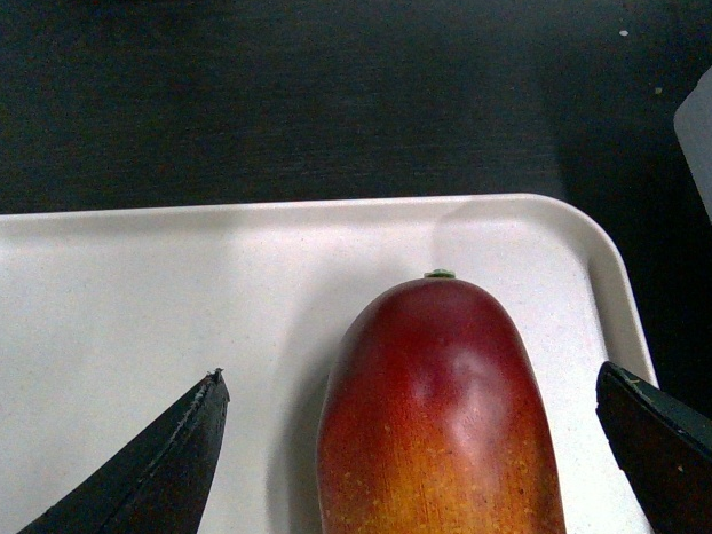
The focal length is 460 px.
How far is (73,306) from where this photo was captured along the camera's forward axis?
0.597 ft

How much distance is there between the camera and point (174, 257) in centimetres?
18.7

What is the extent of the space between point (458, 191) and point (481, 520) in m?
0.132

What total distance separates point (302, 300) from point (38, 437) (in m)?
0.103

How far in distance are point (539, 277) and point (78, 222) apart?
0.604 feet

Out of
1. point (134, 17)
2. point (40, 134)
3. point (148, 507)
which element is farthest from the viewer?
point (134, 17)

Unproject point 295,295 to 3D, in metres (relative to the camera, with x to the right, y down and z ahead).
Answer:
(-0.023, 0.011, 0.177)

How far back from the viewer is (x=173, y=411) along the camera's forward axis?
0.083 m

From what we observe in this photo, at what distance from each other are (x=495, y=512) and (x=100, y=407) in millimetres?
140

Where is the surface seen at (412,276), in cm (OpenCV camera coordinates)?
(2.2, 0.4, 17.7)

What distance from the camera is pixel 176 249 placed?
0.189m

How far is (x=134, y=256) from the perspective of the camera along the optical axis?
18.9cm

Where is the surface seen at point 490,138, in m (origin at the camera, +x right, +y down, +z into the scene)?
(0.060, -0.057, 0.204)

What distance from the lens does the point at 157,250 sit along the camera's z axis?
189 mm

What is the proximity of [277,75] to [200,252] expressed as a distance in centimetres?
10.1

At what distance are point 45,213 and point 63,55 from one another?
106 mm

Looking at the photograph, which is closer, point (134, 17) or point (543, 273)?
point (543, 273)

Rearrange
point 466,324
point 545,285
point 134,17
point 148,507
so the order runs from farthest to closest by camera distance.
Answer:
point 134,17
point 545,285
point 466,324
point 148,507

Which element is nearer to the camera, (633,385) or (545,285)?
(633,385)

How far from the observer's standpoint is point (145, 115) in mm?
223

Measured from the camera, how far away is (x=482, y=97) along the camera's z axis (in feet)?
0.703

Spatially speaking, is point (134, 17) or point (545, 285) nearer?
point (545, 285)

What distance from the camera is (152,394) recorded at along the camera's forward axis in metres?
0.165
